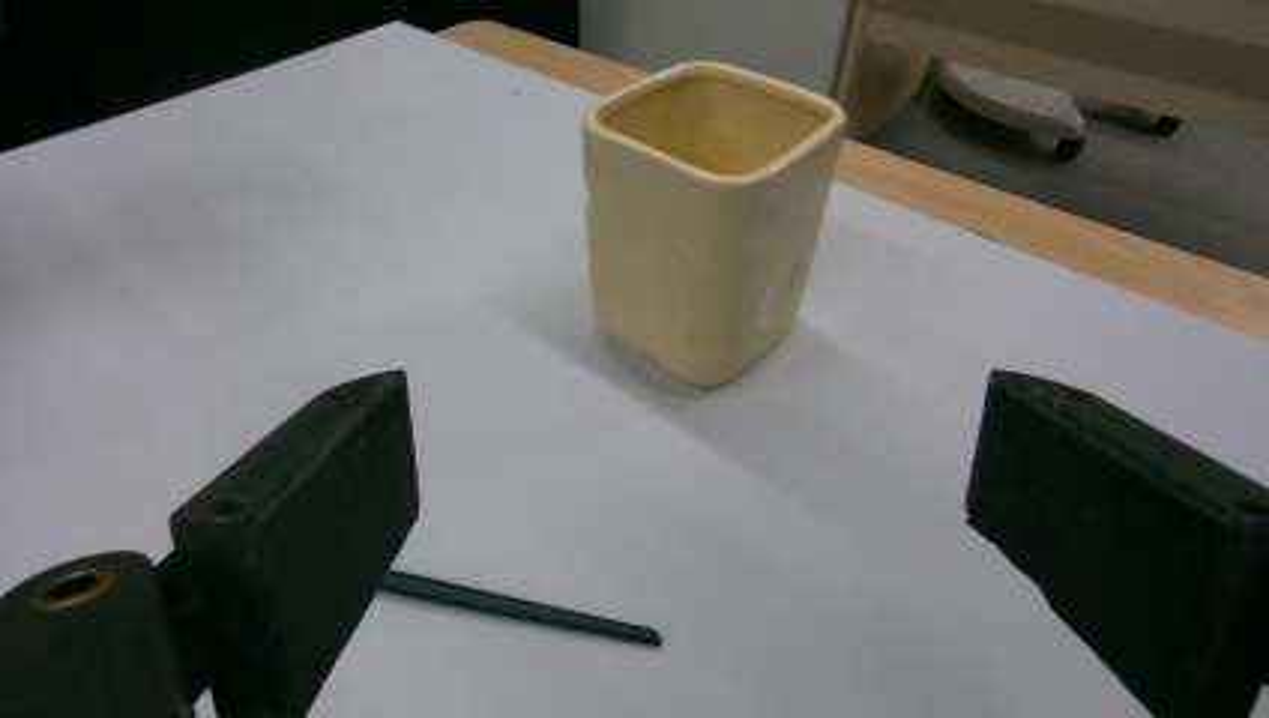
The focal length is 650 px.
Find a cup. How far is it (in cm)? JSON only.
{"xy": [710, 142], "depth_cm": 29.5}
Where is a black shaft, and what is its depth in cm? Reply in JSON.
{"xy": [465, 596], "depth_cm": 22.1}
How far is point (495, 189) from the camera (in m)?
0.409
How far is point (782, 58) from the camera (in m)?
1.440
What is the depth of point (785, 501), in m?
0.250
